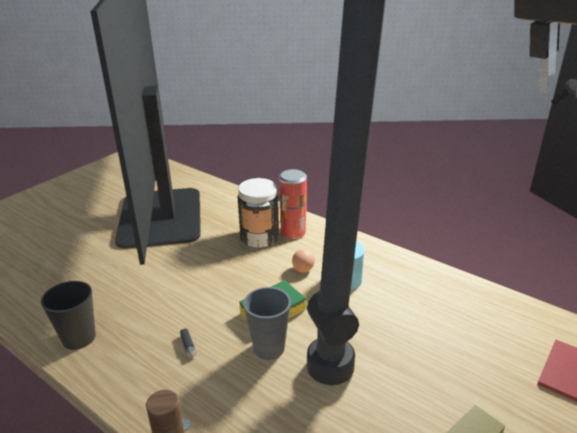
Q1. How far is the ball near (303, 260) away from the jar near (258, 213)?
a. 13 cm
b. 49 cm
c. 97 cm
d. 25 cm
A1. a

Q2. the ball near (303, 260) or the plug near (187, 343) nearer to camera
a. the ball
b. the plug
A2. b

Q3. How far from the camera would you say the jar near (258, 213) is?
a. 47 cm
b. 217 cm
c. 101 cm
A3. c

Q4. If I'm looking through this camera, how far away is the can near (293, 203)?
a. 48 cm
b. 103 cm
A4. b

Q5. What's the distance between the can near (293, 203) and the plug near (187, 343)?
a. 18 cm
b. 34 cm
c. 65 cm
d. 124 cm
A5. b

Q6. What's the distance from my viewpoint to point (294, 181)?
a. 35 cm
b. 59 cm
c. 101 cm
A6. c

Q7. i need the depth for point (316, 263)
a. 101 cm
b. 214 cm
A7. a

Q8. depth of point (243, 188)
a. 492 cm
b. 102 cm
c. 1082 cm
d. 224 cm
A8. b

